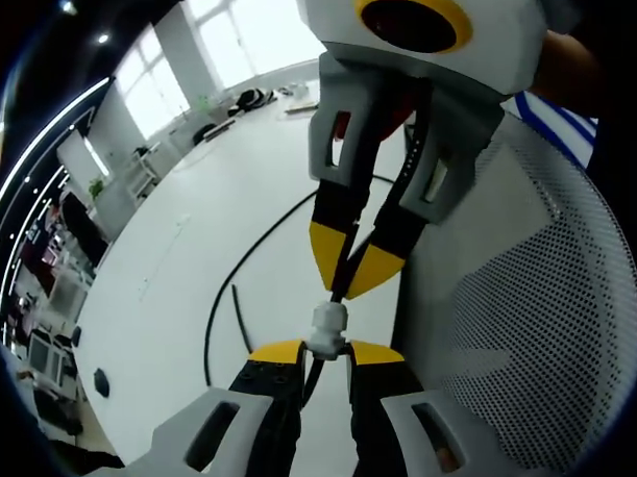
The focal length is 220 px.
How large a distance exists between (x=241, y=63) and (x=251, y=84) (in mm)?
311

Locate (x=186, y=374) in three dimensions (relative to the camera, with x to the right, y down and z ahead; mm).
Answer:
(-226, 227, 269)

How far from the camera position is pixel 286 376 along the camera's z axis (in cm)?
7.2

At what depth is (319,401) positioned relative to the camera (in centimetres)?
21.4

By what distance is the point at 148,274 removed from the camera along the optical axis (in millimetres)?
464

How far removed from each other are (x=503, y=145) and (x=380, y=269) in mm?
181

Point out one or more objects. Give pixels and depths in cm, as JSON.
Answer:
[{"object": "white gland", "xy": [329, 326], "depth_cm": 11.2}]

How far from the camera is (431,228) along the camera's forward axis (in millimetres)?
270

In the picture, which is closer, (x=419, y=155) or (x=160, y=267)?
(x=419, y=155)

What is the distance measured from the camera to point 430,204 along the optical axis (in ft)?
0.27

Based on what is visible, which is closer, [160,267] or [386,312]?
[386,312]

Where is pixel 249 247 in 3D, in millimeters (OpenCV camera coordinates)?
(-133, 17, 412)

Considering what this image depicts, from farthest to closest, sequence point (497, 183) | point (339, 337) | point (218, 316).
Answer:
point (218, 316) → point (497, 183) → point (339, 337)

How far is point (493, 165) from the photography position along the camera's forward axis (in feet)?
0.51

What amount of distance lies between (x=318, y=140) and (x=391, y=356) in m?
0.10

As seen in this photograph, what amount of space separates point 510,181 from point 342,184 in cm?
16.5

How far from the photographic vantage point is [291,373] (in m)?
0.07

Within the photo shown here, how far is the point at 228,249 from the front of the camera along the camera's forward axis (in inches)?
16.73
